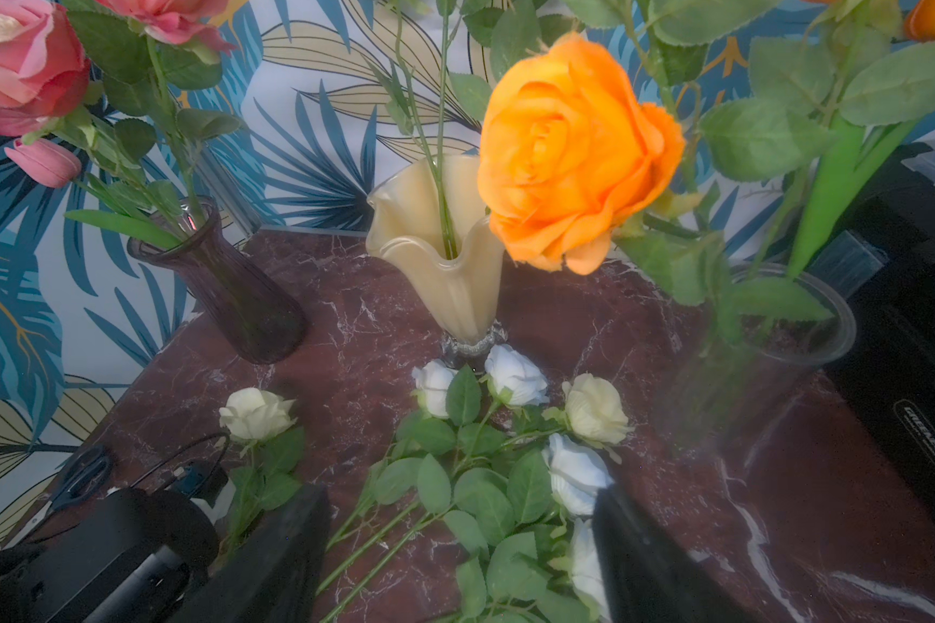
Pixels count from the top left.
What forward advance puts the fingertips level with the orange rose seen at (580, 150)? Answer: 0.049 metres
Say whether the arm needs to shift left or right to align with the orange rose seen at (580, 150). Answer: right
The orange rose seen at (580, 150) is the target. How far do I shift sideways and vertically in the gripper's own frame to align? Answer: right 0.034 metres, up 0.076 metres
